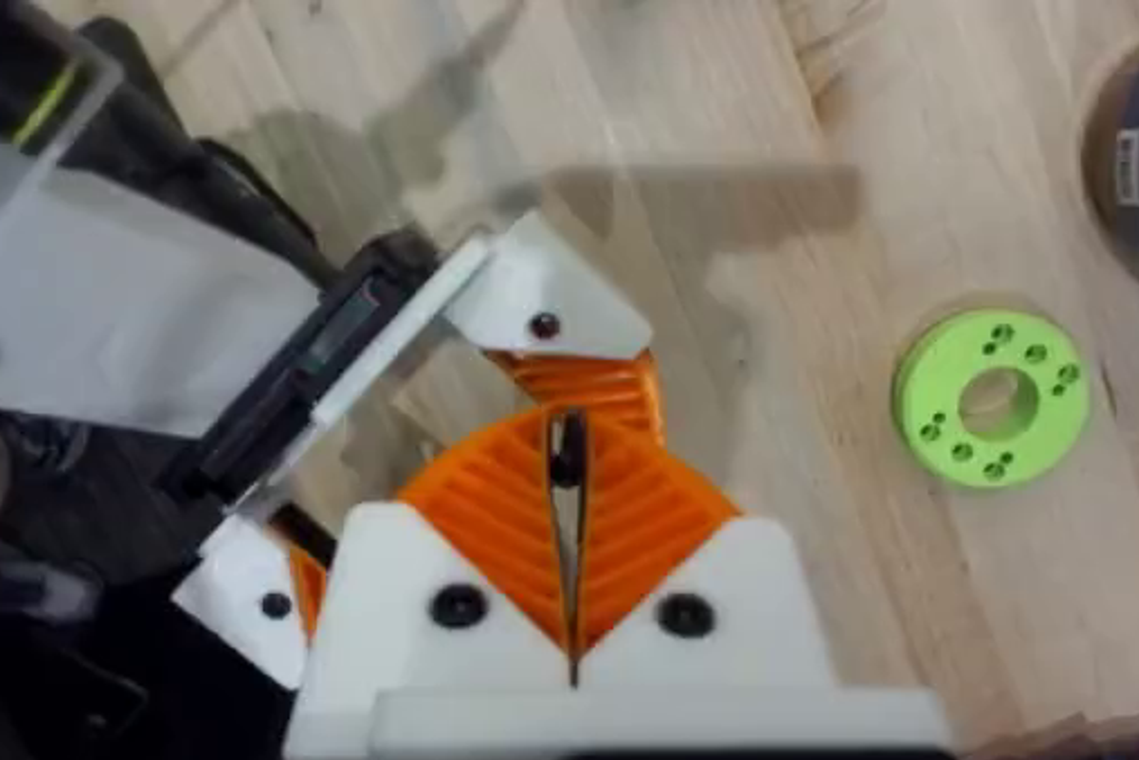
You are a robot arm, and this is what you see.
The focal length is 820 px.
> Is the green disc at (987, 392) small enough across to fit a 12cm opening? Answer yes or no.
Yes
